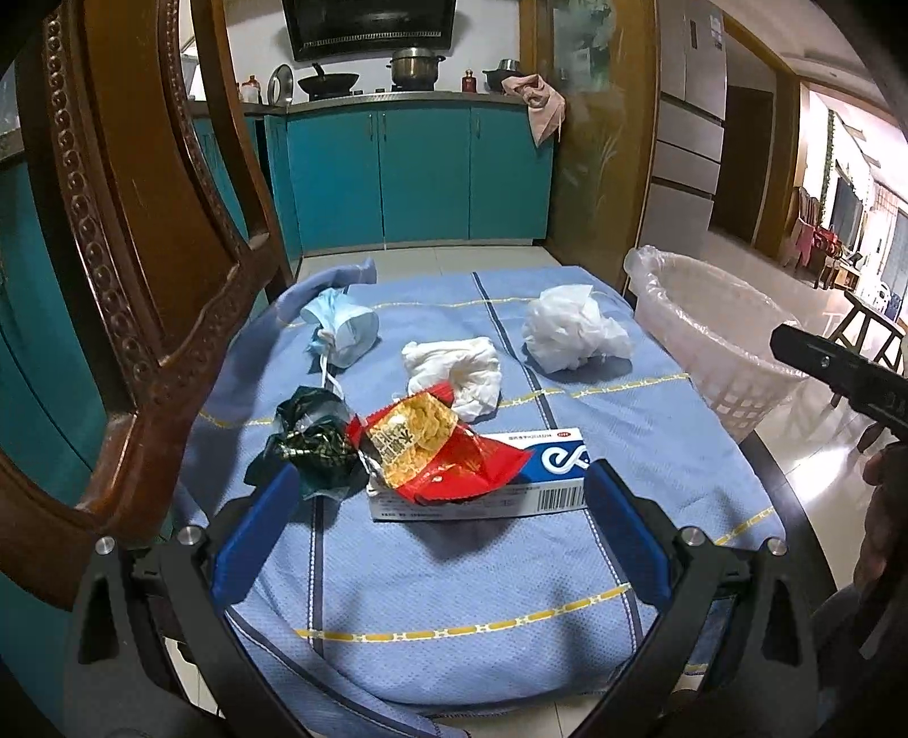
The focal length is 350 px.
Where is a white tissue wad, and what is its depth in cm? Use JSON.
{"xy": [454, 369], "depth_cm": 24.4}
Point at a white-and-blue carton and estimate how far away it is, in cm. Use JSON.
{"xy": [528, 489], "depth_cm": 18.6}
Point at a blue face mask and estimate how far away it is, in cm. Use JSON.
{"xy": [344, 330], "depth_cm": 28.5}
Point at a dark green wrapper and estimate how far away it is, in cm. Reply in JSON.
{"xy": [310, 440], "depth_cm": 18.8}
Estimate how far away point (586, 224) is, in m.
1.319
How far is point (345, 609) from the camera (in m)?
0.145
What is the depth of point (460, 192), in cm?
153.7
